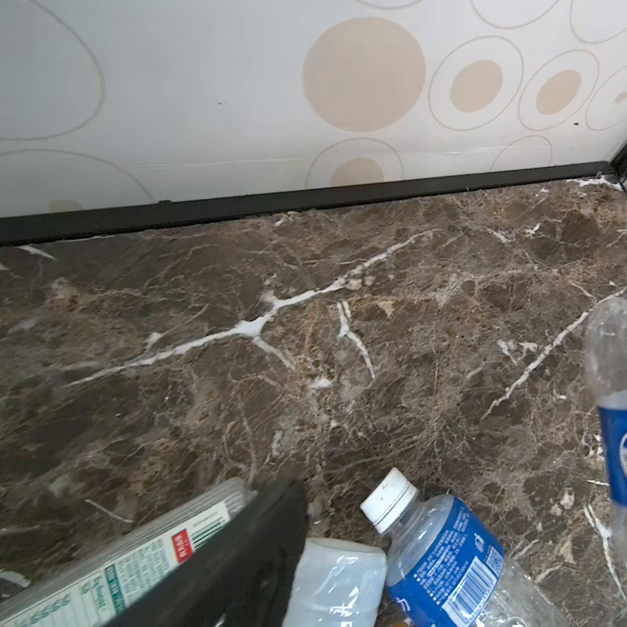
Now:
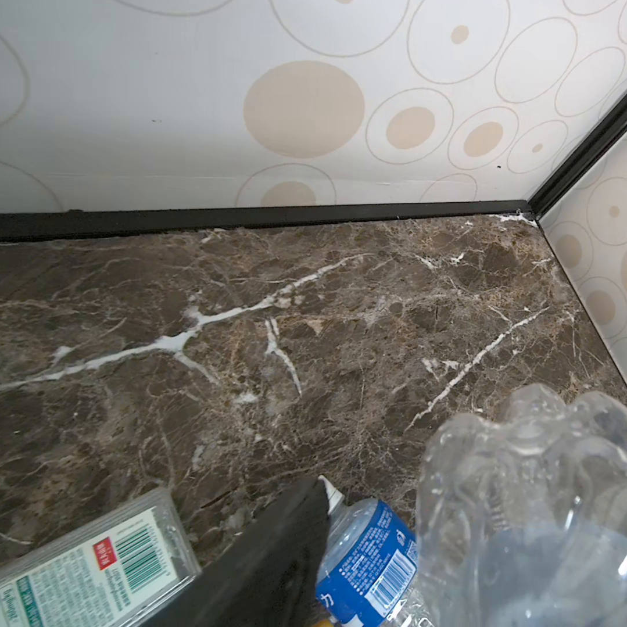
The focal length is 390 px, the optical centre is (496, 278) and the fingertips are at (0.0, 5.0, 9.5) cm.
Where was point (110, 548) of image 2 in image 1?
[187, 540]
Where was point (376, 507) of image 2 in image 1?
[452, 505]
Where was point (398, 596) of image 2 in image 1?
[478, 609]
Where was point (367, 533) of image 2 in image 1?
[442, 537]
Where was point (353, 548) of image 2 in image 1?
[427, 552]
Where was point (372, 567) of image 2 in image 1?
[448, 575]
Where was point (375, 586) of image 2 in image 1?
[453, 596]
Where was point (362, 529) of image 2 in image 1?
[437, 530]
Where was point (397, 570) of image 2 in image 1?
[476, 580]
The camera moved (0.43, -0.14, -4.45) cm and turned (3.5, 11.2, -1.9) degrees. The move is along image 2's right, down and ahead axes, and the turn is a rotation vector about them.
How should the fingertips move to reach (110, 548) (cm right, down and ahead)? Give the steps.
In image 1: (187, 540)
Lens distortion: small
Corrected for the turn = (187, 540) rotated by (-3.5, -11.2, 1.9) degrees = (3, 625)
Disparity in x = 3 - 110 = -107 px
Pixels from centre = 3 - 496 = -493 px
Depth = (focal length * move right - pixels from centre * move ahead) / disparity = (390 * 0.43 - (-493) * (-4.45)) / (-107) = (167.7 - 2193.85) / (-107) = -2026.15 / (-107) = 18.9 cm
Right of the camera ~ -18.8 cm
Down from the camera ~ 12.3 cm
Offset = (right, down, depth) - fingertips = (-18.8, 12.3, 18.9) - (0.0, 5.0, 9.5) = (-18.8, 7.3, 9.4) cm
Between the fingers? no
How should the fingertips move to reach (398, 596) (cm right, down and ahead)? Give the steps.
In image 1: (478, 609)
Lens distortion: small
Corrected for the turn = (478, 609) rotated by (-3.5, -11.2, 1.9) degrees = (384, 662)
Disparity in y = 662 - 596 = 66 px
Pixels from centre = 662 - 278 = 384 px
Depth = (focal length * move down - pixels from centre * move ahead) / disparity = (390 * (-0.14) - 384 * (-4.45)) / 66 = (-54.6 - (-1708.8)) / 66 = 1654.2 / 66 = 25.1 cm
Right of the camera ~ -6.3 cm
Down from the camera ~ 19.2 cm
Offset = (right, down, depth) - fingertips = (-6.3, 19.2, 25.1) - (0.0, 5.0, 9.5) = (-6.3, 14.2, 15.6) cm
Between the fingers? no
